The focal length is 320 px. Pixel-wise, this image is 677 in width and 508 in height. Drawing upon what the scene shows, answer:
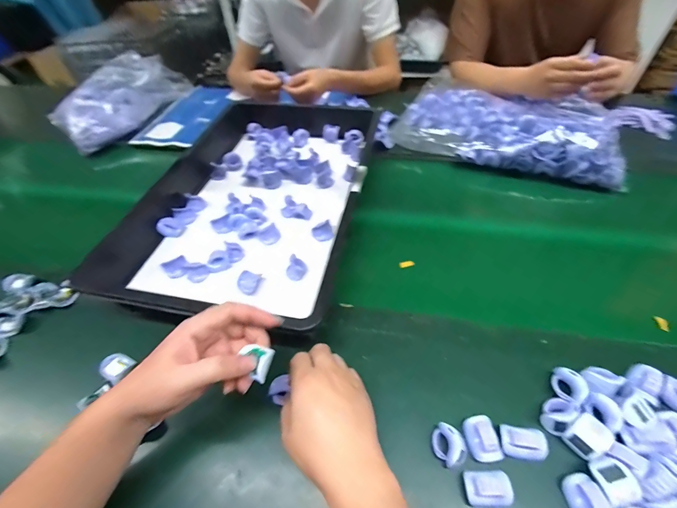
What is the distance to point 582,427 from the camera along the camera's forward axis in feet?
1.091

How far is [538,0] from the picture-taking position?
2.708 ft

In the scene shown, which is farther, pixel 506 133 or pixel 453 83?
pixel 453 83

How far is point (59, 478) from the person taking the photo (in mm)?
272

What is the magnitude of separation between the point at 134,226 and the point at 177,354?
32.4cm

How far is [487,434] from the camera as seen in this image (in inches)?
13.24

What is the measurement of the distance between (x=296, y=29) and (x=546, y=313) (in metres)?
1.029

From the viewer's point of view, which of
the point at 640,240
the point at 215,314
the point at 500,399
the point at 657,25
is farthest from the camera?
the point at 657,25

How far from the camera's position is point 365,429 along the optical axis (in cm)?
28.4

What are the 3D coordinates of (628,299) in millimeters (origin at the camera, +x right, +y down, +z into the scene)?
(552, 86, 610)

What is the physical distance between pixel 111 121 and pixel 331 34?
2.189 ft

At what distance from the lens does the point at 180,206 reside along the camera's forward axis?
0.598m

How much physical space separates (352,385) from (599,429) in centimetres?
25.4

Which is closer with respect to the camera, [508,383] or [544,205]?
[508,383]

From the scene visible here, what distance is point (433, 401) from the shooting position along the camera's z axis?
0.407 metres

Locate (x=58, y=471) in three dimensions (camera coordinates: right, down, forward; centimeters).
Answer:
(-23.9, 18.5, 27.4)

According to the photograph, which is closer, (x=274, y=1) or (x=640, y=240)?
(x=640, y=240)

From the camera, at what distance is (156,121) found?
0.908 meters

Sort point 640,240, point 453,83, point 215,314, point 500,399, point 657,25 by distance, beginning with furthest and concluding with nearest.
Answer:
point 657,25, point 453,83, point 640,240, point 500,399, point 215,314

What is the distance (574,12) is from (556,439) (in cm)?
101.3

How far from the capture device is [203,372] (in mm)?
288

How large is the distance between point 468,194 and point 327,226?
36.8 cm

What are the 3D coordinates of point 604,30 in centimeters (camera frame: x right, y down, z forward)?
(67.8, -57.1, 82.0)
